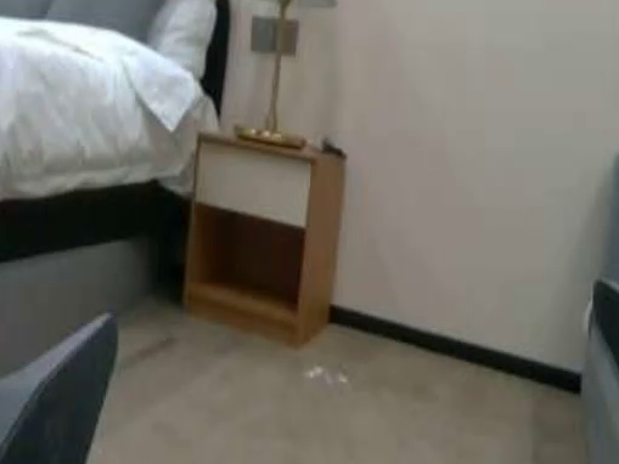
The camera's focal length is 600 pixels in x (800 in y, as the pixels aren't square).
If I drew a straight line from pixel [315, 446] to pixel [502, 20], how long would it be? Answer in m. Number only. 1.185
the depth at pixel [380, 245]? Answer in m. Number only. 2.034
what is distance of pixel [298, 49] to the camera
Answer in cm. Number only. 209.2
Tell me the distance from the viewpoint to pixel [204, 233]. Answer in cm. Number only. 193.6
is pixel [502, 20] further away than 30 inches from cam yes
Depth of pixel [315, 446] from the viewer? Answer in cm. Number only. 126.7
